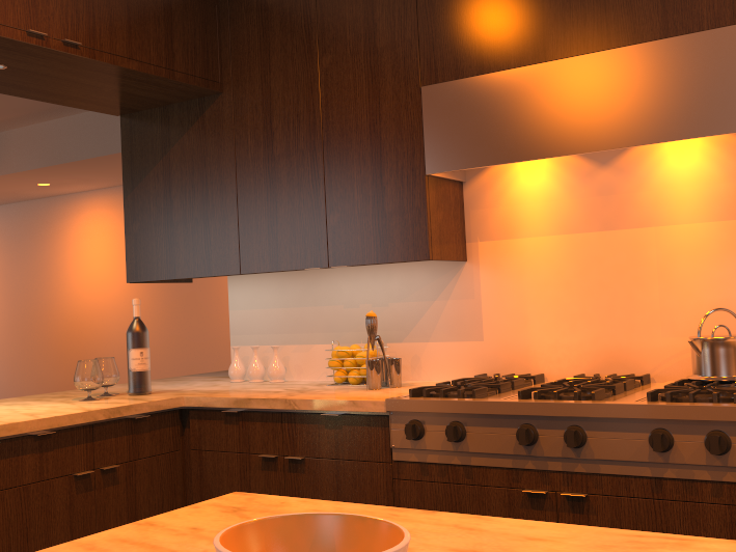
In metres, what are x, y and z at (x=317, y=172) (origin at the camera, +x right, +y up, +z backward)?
(-0.20, 0.40, -3.55)

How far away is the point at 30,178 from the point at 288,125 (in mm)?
5858

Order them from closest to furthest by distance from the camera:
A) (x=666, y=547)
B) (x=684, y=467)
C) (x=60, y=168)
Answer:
(x=666, y=547) → (x=684, y=467) → (x=60, y=168)

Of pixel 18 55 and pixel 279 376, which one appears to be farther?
pixel 279 376

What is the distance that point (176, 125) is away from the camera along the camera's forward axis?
3.92m

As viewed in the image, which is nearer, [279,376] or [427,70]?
[427,70]

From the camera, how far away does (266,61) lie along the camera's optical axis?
3.68m

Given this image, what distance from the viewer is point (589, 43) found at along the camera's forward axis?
3.00 m

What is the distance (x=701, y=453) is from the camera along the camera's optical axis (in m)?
2.48

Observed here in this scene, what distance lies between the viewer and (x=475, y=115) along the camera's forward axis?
3.20m

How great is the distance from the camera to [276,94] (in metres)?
3.65

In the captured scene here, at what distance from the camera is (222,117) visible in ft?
12.4

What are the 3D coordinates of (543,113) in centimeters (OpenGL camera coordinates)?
(58, 54, -307)

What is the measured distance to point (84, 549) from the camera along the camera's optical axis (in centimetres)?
121

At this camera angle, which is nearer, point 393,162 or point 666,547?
point 666,547

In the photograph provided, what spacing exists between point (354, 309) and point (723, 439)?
171 centimetres

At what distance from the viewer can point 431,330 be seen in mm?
3633

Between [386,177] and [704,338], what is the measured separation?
3.98 feet

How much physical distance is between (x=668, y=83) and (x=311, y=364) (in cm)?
184

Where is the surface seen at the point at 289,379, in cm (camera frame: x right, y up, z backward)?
(-34, -45, -399)

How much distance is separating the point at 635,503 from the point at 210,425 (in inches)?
60.6

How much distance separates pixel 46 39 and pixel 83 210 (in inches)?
277

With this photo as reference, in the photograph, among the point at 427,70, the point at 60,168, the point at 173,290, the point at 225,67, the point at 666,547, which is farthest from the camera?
the point at 173,290
